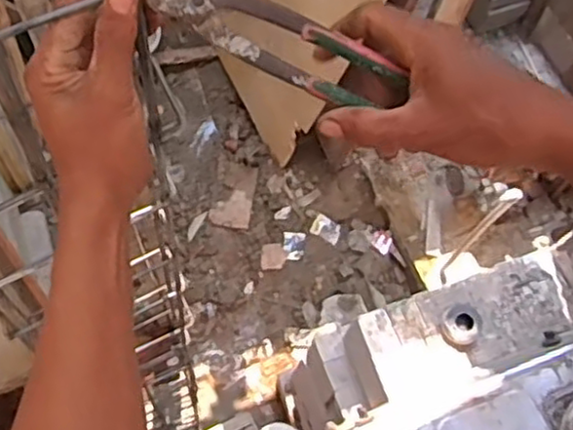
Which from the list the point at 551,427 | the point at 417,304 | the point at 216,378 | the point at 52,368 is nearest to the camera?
the point at 52,368

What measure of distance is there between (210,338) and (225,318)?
97 mm

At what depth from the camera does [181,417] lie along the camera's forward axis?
2.419 meters

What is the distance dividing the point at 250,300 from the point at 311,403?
0.666 meters

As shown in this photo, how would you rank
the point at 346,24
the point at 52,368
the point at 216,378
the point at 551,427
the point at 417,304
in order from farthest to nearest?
the point at 216,378
the point at 417,304
the point at 551,427
the point at 346,24
the point at 52,368

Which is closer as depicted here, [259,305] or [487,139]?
[487,139]

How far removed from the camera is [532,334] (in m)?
1.736

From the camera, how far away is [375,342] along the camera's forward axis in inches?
67.24

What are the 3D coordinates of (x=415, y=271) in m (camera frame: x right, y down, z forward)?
(0.496, 0.218, 2.805)

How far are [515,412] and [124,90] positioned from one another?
138.1cm

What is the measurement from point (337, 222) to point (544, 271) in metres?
1.209

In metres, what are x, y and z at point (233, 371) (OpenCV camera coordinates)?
(-0.210, 0.596, 2.685)

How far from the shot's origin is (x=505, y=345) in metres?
1.726

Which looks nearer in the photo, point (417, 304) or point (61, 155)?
point (61, 155)

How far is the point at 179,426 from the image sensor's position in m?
2.374

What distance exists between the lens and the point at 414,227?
114.42 inches

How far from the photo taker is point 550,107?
0.405 metres

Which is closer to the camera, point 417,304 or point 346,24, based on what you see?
point 346,24

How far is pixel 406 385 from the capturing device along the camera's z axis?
5.466 feet

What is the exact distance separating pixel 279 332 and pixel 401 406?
116.9 cm

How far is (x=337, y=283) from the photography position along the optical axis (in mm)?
2800

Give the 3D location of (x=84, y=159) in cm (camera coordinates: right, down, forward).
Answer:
(-12.3, -3.4, 41.0)

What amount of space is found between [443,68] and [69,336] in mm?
266
